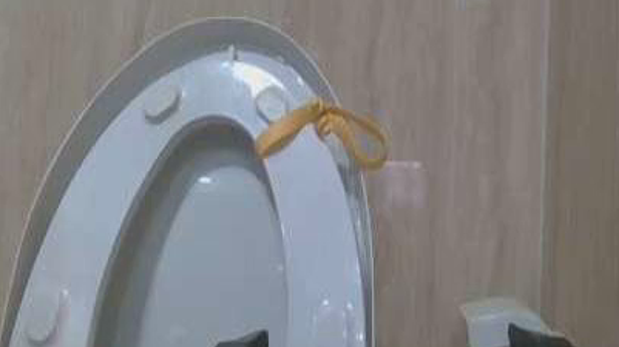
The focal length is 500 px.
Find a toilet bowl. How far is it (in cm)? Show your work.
Location: (173, 244)
Opposite edges: (16, 267), (370, 337)
Apparent span = √((370 - 16)² + (337 - 267)²) = 361 px
Real span ≈ 37.7 cm
Depth = focal length · real span / apparent span = 500 · 37.7 / 361 = 52.2 cm
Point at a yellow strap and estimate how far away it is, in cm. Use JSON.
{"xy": [331, 121], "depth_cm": 54.9}
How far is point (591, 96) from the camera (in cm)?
56.7
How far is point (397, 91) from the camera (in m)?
0.698
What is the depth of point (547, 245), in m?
0.664
